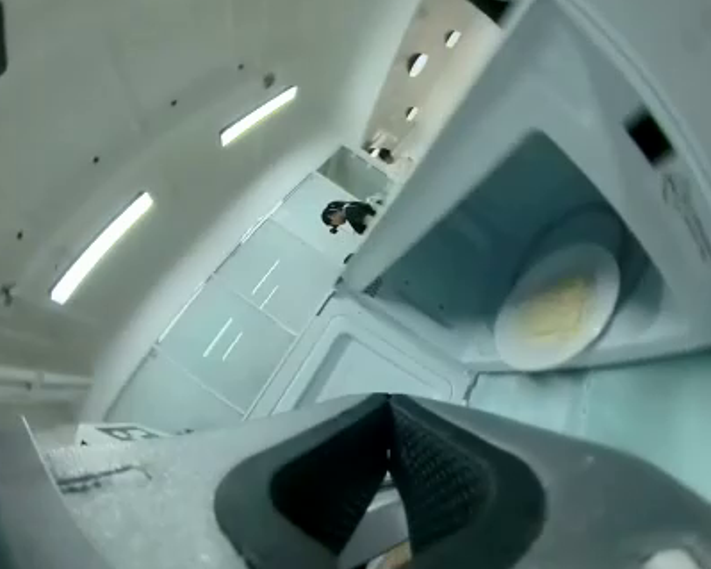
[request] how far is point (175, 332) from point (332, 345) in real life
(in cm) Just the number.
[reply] 344
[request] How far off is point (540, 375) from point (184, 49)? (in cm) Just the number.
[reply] 362
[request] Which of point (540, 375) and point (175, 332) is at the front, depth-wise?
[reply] point (540, 375)
